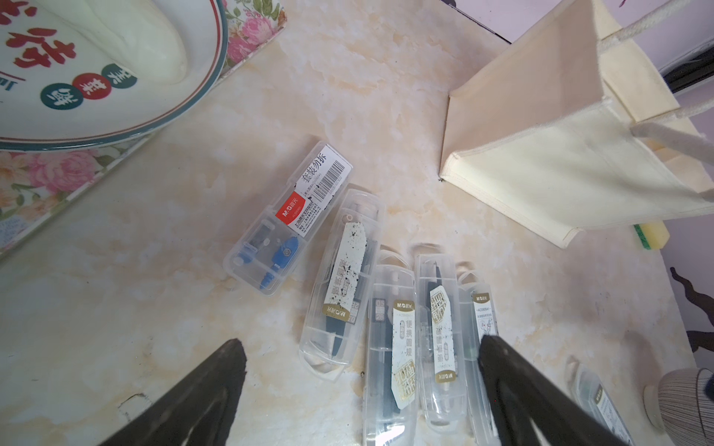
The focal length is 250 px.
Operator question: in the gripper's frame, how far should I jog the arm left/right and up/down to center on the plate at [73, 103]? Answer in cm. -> Left 17.9 cm, up 7.6 cm.
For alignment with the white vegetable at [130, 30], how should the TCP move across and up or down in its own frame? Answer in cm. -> Left 13.4 cm, up 11.2 cm.
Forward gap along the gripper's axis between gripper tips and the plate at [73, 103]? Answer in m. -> 0.105 m.
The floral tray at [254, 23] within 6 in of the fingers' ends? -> No.
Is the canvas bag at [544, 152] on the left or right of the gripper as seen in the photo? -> Right.
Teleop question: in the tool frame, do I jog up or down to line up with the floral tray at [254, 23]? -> Up.
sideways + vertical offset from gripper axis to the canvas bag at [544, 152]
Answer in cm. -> Right 16.8 cm, up 3.2 cm.
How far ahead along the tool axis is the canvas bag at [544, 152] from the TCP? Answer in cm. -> 16.4 cm.
